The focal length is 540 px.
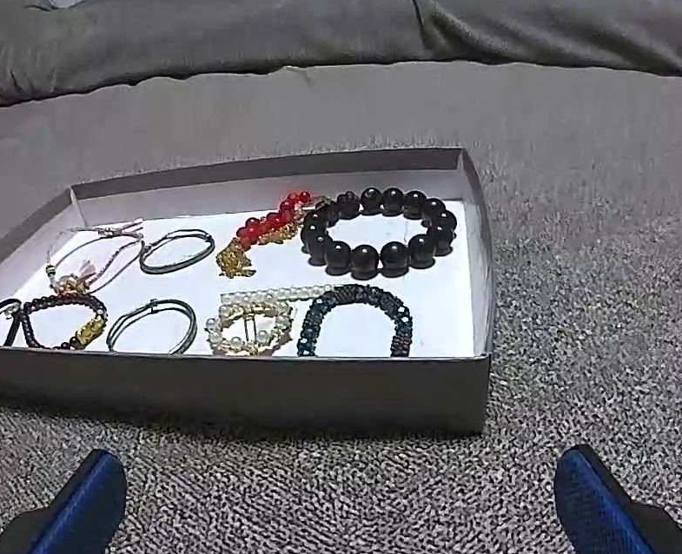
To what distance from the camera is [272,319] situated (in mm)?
249

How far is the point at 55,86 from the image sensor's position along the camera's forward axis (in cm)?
85.7

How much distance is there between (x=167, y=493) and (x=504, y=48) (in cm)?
67.9

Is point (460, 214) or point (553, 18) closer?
point (460, 214)

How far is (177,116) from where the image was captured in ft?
1.97

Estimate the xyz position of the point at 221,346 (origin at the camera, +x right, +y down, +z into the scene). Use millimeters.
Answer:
(-54, 31, 237)

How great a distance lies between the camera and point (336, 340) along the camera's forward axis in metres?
0.23

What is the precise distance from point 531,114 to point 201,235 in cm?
32.8

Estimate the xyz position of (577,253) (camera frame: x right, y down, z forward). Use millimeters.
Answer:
(125, -14, 264)

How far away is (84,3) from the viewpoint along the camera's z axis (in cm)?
123.3

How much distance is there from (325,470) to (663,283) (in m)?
0.19

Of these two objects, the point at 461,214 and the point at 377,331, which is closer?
the point at 377,331

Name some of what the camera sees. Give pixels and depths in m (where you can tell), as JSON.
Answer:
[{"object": "shallow grey tray", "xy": [203, 386], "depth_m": 0.184}, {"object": "brown bead bracelet", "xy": [64, 321]}, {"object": "large black bead bracelet", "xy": [381, 232]}, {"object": "dark teal bracelet", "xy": [360, 319]}]

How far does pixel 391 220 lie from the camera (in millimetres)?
314

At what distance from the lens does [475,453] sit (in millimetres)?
168

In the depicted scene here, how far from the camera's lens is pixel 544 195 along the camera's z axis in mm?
328

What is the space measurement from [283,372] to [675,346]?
164 millimetres

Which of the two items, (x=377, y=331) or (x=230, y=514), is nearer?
(x=230, y=514)
